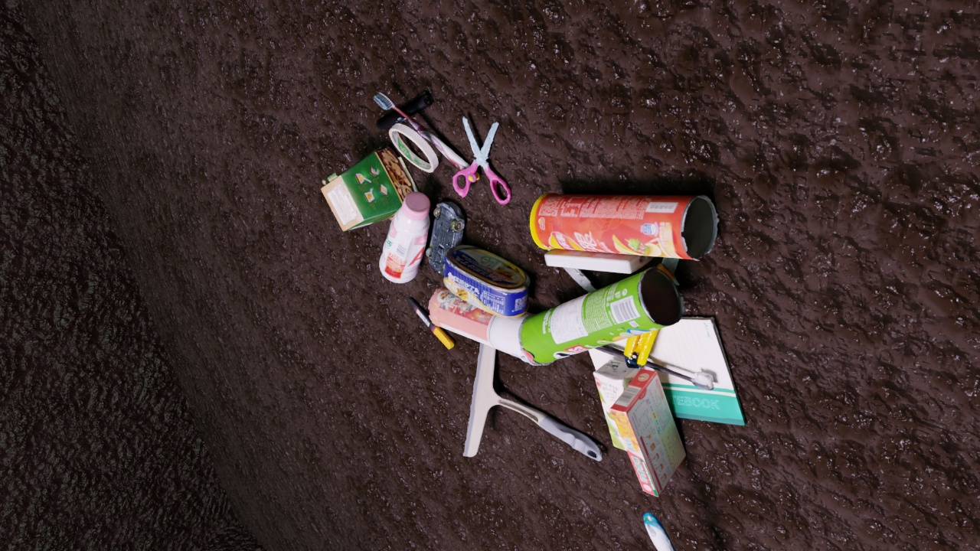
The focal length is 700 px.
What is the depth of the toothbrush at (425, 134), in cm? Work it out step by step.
Opposite edges: (373, 96), (467, 166)
Physical span parallel to the image plane: about 16.8 cm
Span in pixels = sqrt((467 - 373)^2 + (166 - 96)^2) = 117 px
Depth = focal length * physical span / span in pixels = 700 * 16.8 / 117 = 100.5 cm
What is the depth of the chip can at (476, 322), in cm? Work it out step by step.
Opposite edges: (429, 314), (532, 357)
Physical span parallel to the image plane: about 17.1 cm
Span in pixels = sqrt((532 - 429)^2 + (357 - 314)^2) = 112 px
Depth = focal length * physical span / span in pixels = 700 * 17.1 / 112 = 106.9 cm
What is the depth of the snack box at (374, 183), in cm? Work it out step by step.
Opposite edges: (331, 211), (408, 170)
Physical span parallel to the image plane: about 13.9 cm
Span in pixels = sqrt((408 - 331)^2 + (211 - 170)^2) = 87 px
Depth = focal length * physical span / span in pixels = 700 * 13.9 / 87 = 111.8 cm
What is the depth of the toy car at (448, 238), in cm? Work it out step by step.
Opposite edges: (451, 201), (439, 274)
Physical span parallel to the image plane: about 11.3 cm
Span in pixels = sqrt((451 - 439)^2 + (274 - 201)^2) = 74 px
Depth = focal length * physical span / span in pixels = 700 * 11.3 / 74 = 106.9 cm
